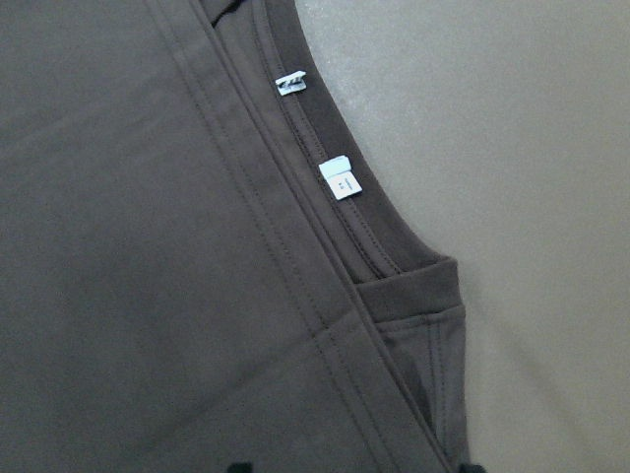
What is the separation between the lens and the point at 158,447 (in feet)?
0.59

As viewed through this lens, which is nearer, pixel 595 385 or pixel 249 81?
pixel 595 385

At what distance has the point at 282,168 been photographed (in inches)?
8.18

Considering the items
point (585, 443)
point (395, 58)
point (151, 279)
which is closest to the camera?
point (585, 443)

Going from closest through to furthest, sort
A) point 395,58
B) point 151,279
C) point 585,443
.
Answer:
point 585,443
point 151,279
point 395,58

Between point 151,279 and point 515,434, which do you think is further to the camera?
point 151,279

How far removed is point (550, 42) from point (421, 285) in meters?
0.13

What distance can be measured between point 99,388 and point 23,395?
3.3 centimetres

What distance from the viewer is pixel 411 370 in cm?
17.9

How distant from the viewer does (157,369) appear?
0.19 m

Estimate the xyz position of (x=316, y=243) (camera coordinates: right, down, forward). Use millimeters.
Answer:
(0, 4, 196)

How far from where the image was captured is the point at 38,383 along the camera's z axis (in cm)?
19.0

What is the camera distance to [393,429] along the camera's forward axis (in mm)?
174

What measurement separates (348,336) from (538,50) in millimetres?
160

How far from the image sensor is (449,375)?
0.582 ft

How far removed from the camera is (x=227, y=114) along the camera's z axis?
0.716 ft

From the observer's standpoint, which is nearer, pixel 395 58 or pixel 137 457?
pixel 137 457

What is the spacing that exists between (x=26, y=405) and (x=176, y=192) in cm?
10.8

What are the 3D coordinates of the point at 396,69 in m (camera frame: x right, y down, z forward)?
(0.038, -0.079, 0.218)

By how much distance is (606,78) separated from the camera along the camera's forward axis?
0.681 feet

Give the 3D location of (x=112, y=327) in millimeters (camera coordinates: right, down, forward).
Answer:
(-87, 40, 194)

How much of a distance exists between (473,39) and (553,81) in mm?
42

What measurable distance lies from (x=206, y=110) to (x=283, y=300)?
3.94 inches
